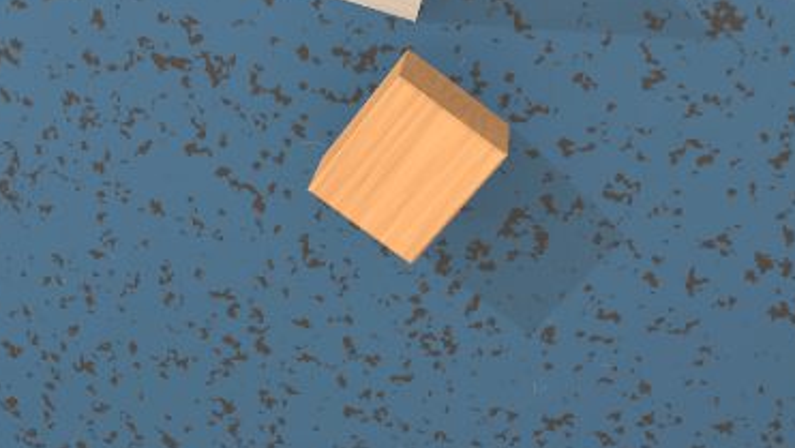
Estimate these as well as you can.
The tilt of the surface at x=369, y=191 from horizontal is 0 deg.
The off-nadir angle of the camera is 26 deg.
